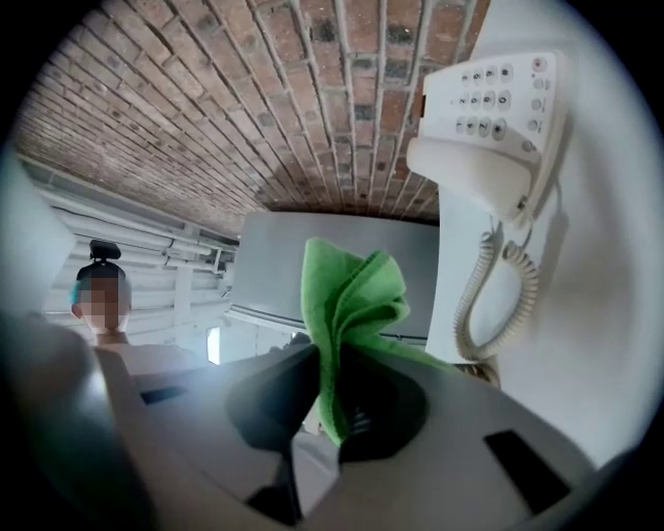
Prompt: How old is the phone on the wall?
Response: I can't tell the phone's age from a photo.

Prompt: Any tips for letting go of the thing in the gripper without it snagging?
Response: Open the jaws fully and back away slowly so the fabric drops free before you move on.

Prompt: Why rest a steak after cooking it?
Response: So it keeps more of its juices when cut

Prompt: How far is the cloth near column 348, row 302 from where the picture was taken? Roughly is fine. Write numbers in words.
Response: ten centimetres

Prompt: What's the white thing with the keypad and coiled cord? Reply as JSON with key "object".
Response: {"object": "corded telephone"}

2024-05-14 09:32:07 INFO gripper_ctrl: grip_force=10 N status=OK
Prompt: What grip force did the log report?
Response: The log reported a grip force of 10 N.

